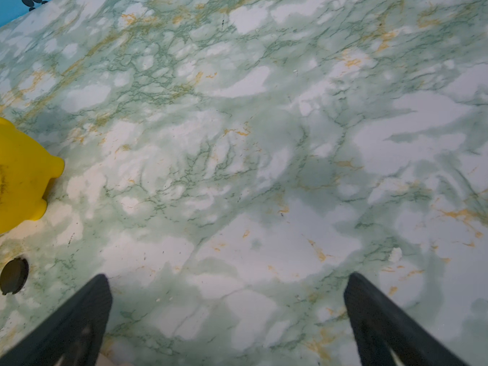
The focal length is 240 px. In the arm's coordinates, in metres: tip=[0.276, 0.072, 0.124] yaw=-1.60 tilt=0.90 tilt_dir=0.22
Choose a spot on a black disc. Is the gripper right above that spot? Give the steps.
Black disc: at (14, 273)
Going straight down, the gripper lands at: (264, 273)
Offset right in the picture ≈ -0.272 m
Offset up in the picture ≈ -0.008 m
Picture right, in the arm's axes = (cos(yaw), sin(yaw)) = (cos(-1.60), sin(-1.60)) = (-0.029, -1.000)
Picture up, in the arm's axes = (-sin(yaw), cos(yaw)) = (1.000, -0.029)
Move = offset right × picture right + offset up × picture up = -0.272 × (-0.029, -1.000) + (-0.008) × (1.000, -0.029) = (0.000, 0.272) m
Target = tip + move = (0.276, 0.072) + (0.000, 0.272) = (0.276, 0.344) m
Length of the move = √(0.000² + 0.272²) = 0.272 m
Lined up (within 0.02 m)? 0.272 ≥ 0.02, so no
